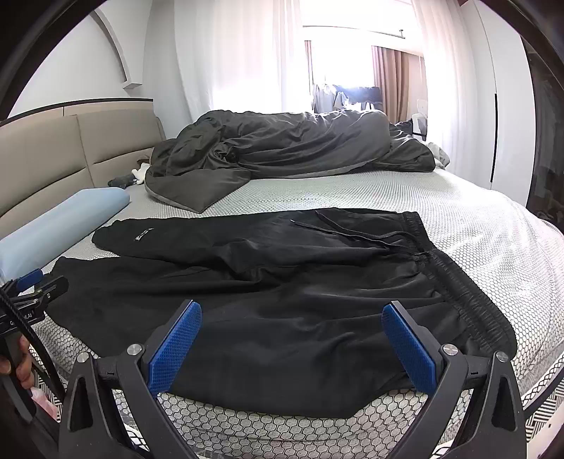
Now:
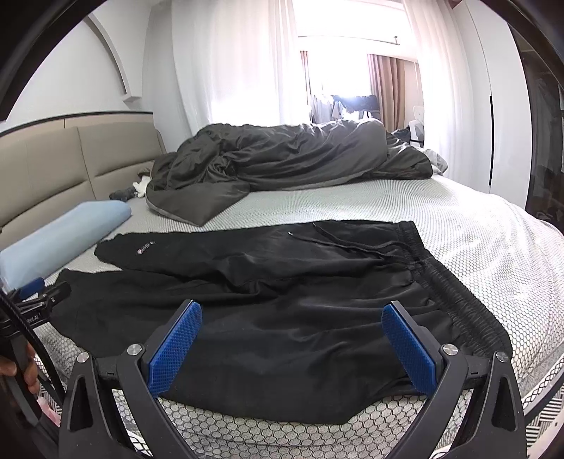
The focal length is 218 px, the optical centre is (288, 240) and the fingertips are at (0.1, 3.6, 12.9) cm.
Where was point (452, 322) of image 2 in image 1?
[458, 315]
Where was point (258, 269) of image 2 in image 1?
[260, 256]
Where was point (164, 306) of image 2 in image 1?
[163, 293]
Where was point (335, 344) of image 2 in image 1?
[340, 335]
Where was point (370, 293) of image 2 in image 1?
[375, 283]
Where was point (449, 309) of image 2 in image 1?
[455, 302]
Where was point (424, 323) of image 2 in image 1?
[427, 320]
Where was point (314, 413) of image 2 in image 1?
[320, 407]
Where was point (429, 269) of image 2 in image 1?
[435, 260]
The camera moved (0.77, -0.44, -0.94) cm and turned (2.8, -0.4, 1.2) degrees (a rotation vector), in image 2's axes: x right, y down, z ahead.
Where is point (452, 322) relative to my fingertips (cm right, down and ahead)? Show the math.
Match in image 1: (458, 315)
Lens distortion: too large to triangulate
Depth ≈ 17.4 cm
Right of the camera ≈ 17.7 cm
Down from the camera ≈ 9.0 cm
Offset = (right, down, depth) - fingertips = (17.7, 9.0, 17.4) - (0.1, 3.6, 12.9) = (17.6, 5.4, 4.5) cm
Between the fingers? no
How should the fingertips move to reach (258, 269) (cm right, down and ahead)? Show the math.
Match in image 1: (260, 256)
Lens distortion: small
Without the rotation = (260, 256) rotated by (-2.8, 0.4, -1.2) degrees = (262, 267)
Disparity in x = 262 - 258 = 4 px, too small to triangulate
Depth ≈ 32.9 cm
Right of the camera ≈ -4.7 cm
Down from the camera ≈ 4.5 cm
Offset = (right, down, depth) - fingertips = (-4.7, 4.5, 32.9) - (0.1, 3.6, 12.9) = (-4.8, 0.9, 20.0) cm
Between the fingers? no
